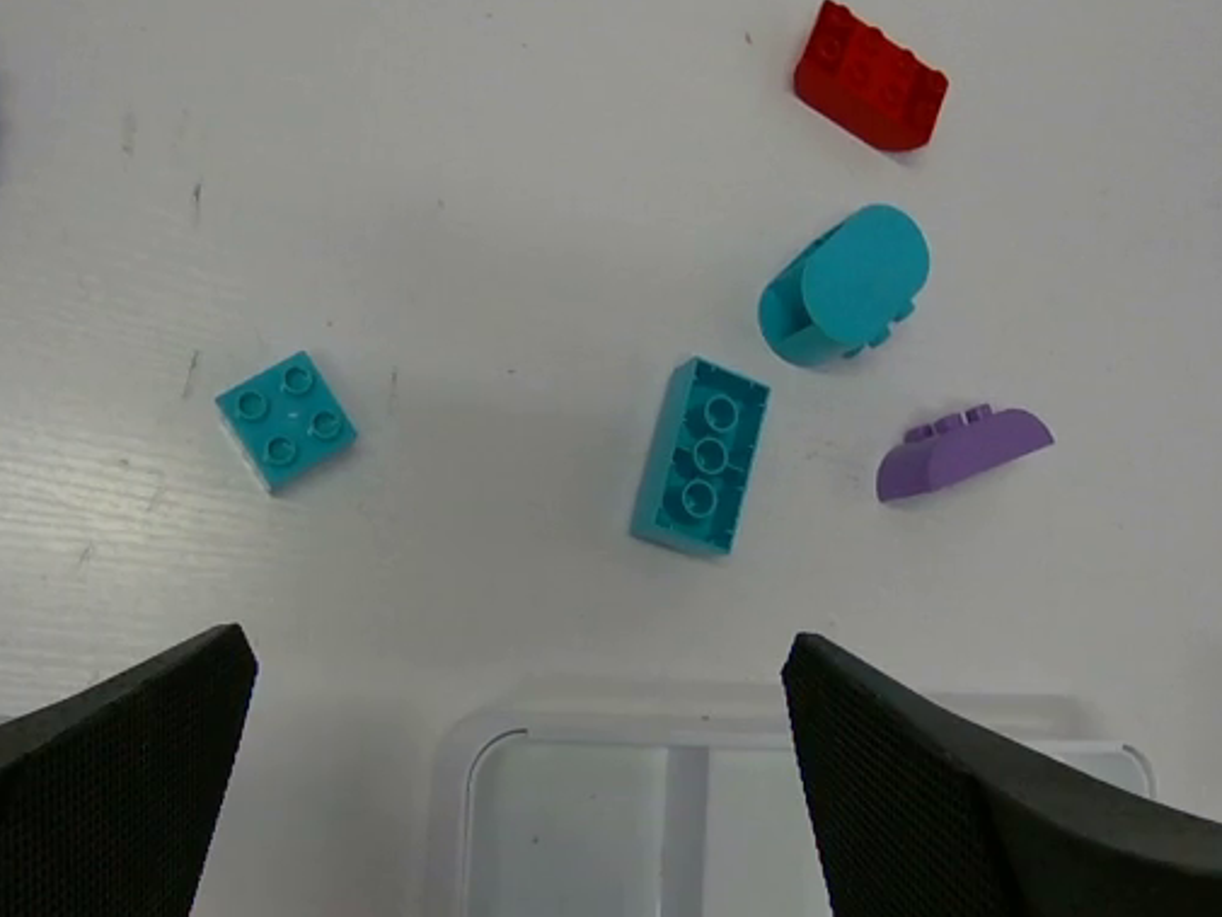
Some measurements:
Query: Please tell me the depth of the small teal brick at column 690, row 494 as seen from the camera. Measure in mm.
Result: 331
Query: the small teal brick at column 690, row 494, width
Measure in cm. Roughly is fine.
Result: 4
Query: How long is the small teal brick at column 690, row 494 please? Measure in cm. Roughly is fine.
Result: 7
